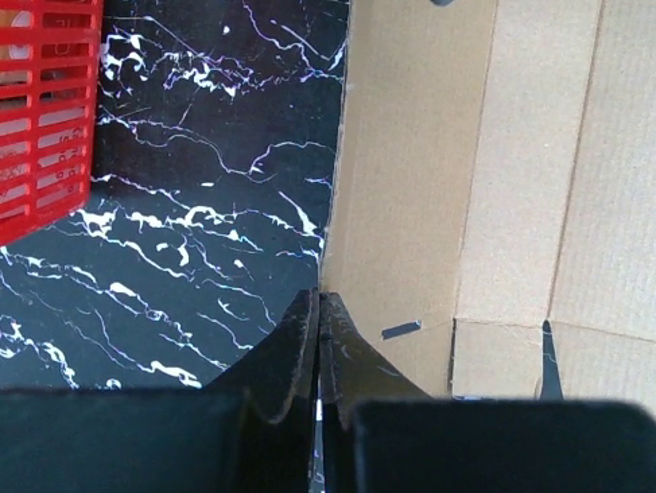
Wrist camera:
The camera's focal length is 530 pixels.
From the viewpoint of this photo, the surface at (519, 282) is 272 mm away.
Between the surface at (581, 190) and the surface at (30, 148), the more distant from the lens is the surface at (30, 148).
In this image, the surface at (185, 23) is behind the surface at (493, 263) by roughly 60 mm.
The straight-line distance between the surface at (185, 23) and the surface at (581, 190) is 257 mm.
